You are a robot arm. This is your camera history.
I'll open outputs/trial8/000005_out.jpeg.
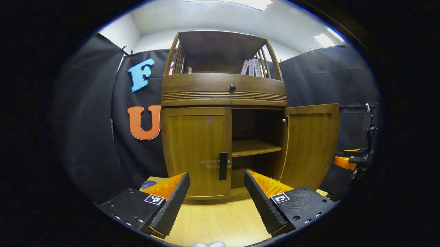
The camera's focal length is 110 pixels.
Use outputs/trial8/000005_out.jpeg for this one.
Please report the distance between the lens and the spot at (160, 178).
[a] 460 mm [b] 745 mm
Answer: [b]
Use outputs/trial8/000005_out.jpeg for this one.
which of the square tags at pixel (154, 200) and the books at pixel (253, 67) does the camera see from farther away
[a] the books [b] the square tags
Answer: [a]
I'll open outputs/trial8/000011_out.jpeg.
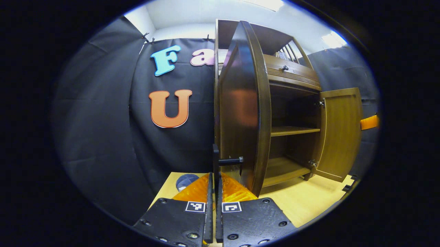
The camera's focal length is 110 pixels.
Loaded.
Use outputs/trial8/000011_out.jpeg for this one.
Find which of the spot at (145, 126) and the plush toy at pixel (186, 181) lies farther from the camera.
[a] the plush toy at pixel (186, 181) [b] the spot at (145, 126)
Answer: [b]
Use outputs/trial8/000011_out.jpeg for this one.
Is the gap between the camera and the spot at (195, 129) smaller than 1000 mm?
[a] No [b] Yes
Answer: [b]
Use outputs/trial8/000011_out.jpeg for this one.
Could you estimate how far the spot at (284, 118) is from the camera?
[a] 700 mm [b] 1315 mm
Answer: [a]
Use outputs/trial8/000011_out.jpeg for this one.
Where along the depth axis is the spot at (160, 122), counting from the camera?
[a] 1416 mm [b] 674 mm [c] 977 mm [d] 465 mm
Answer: [b]
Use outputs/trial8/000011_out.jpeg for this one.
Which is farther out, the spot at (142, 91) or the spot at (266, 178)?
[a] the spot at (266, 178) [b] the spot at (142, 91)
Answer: [b]
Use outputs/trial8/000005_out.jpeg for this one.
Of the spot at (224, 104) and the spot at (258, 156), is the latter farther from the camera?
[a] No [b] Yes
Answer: [b]
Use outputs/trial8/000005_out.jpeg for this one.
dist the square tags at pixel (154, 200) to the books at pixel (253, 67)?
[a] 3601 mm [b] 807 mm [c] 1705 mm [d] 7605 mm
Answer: [b]
